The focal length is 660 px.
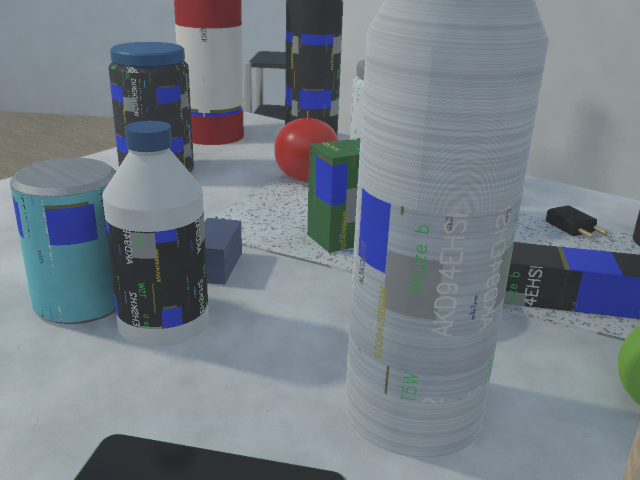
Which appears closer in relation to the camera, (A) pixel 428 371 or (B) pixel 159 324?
(A) pixel 428 371

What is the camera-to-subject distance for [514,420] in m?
0.42

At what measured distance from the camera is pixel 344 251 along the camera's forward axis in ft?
2.05

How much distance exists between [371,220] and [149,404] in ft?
0.64

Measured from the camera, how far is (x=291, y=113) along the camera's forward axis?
3.013 feet

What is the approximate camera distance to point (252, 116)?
41.63 inches

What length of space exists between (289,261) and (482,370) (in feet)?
0.87

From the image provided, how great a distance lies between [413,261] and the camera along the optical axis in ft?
1.10

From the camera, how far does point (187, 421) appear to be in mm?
409

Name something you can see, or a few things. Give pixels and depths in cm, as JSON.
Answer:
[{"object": "jar", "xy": [152, 93], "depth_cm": 72.6}, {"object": "charger", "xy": [573, 221], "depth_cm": 66.6}]

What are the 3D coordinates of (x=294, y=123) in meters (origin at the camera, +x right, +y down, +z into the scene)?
(-0.029, -0.134, 0.763)

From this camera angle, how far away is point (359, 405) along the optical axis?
39.6 centimetres

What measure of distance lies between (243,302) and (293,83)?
1.464ft

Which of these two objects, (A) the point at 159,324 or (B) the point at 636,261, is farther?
(B) the point at 636,261

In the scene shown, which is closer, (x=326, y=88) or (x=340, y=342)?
(x=340, y=342)

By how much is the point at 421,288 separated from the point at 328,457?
0.12m

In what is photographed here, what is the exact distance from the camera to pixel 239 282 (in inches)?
22.38

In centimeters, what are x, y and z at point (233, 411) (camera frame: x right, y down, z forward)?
(-5.5, 10.8, 41.8)
